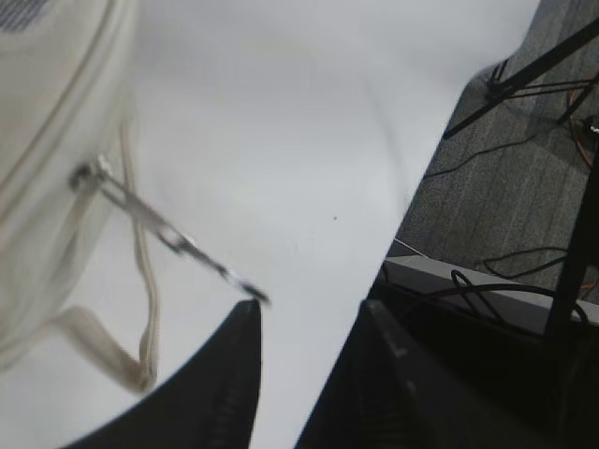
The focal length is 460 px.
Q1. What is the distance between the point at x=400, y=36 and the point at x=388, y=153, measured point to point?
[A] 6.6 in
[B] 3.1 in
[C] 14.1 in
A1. [B] 3.1 in

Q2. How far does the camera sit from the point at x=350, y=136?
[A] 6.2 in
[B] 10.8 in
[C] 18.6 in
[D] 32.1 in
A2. [B] 10.8 in

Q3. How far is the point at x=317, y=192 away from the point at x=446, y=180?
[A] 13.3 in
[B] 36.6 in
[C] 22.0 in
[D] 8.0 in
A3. [B] 36.6 in

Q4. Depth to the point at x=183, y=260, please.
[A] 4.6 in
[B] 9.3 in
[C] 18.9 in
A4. [B] 9.3 in

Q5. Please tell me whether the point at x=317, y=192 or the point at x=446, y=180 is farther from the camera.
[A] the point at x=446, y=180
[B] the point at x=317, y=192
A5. [A] the point at x=446, y=180

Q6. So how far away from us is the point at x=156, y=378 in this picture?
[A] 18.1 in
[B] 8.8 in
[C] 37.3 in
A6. [B] 8.8 in

